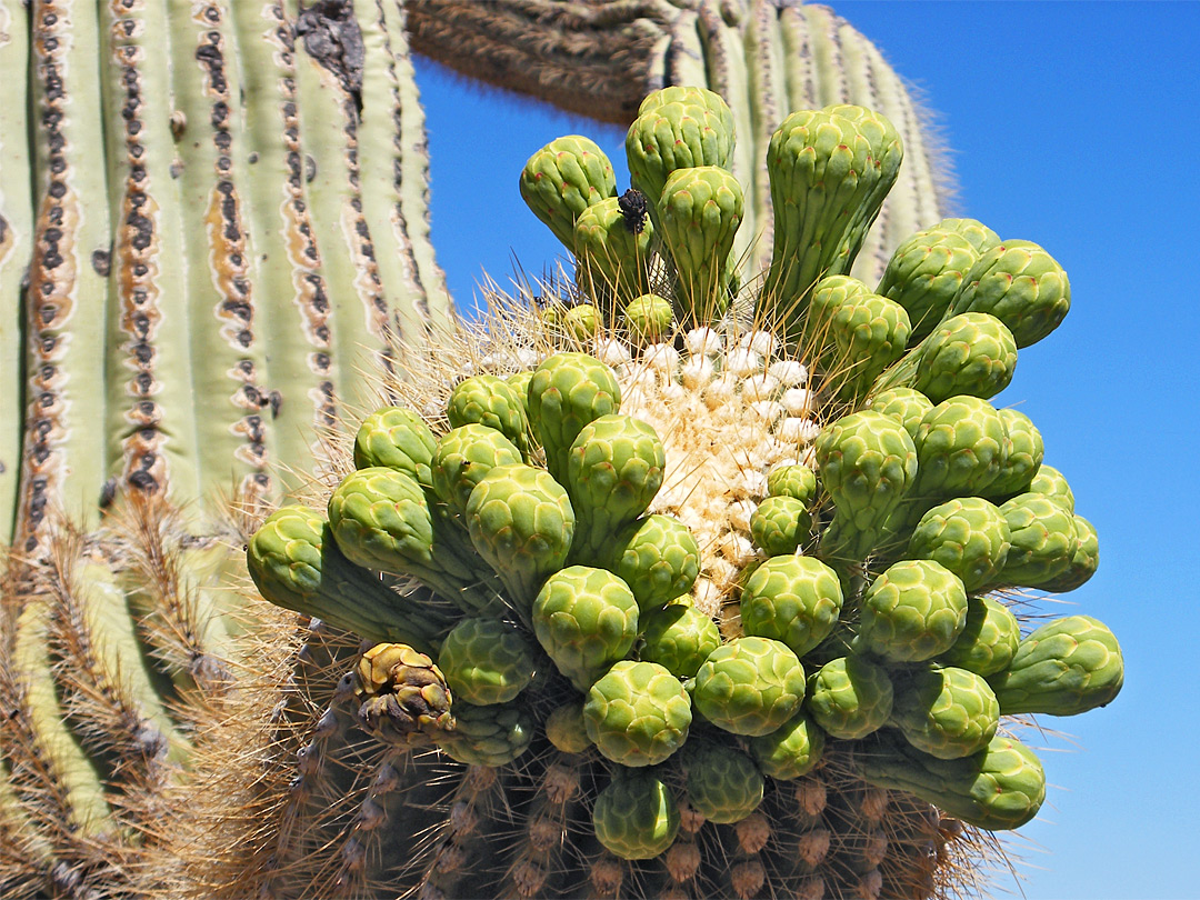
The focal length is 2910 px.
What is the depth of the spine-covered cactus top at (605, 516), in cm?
85.0
